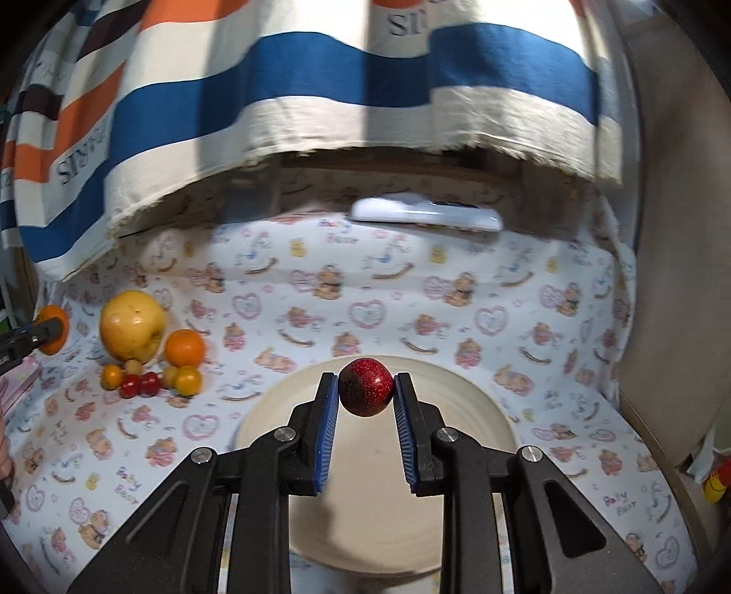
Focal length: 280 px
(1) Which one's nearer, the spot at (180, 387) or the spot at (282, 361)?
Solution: The closer one is the spot at (180, 387).
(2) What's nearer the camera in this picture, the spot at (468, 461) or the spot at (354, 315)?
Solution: The spot at (468, 461) is in front.
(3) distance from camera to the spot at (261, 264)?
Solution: Somewhere near 26.6 cm.
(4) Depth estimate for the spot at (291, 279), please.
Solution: Roughly 27.4 cm.
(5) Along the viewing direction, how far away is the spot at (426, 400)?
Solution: 23.3 cm, roughly.
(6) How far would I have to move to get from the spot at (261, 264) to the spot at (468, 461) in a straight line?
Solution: They're about 25.7 cm apart.
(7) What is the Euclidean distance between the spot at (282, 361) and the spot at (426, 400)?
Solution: Just about 15.6 cm.
